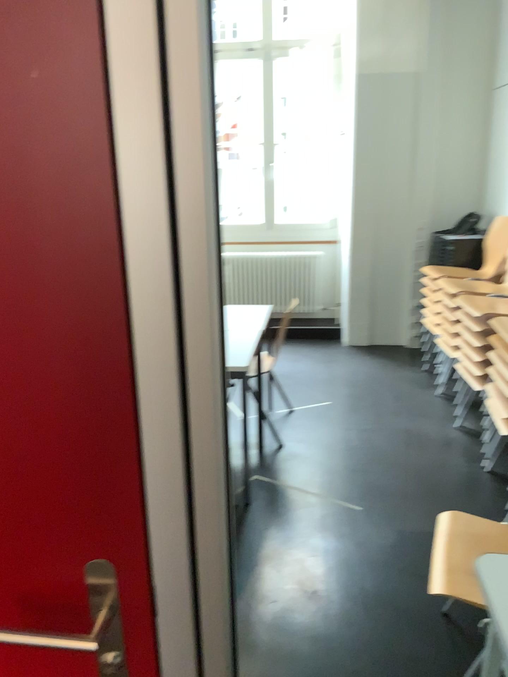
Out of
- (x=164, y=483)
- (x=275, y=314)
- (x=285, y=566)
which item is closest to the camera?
(x=164, y=483)

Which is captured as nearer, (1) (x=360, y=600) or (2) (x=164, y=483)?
(2) (x=164, y=483)

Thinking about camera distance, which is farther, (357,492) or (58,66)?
(357,492)

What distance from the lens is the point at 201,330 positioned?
0.61 meters

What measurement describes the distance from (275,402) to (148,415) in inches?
40.1

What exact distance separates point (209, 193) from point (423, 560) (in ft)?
7.32

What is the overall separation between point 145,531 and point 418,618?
1.74 meters

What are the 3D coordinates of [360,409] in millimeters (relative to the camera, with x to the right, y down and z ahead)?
(437, 323, 2307)

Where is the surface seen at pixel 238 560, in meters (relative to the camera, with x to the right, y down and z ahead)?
(-0.06, 0.95, 2.34)

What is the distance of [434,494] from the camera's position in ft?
8.59

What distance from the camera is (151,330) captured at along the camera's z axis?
0.62 meters

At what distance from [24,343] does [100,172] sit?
0.22 m

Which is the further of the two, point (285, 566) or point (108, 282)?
point (285, 566)

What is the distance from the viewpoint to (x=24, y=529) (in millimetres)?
714

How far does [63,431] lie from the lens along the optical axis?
0.67 metres

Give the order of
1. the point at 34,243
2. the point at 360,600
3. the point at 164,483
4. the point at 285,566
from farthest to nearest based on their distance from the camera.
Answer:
the point at 285,566
the point at 360,600
the point at 164,483
the point at 34,243

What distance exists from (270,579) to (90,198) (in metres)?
2.06

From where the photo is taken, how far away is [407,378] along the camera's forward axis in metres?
2.29

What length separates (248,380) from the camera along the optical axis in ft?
4.98

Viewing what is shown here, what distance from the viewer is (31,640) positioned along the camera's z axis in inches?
28.0

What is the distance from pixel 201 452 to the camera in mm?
661

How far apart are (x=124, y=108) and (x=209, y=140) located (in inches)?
3.6

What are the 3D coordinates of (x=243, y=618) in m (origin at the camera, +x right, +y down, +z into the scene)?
(-0.04, 1.07, 2.10)
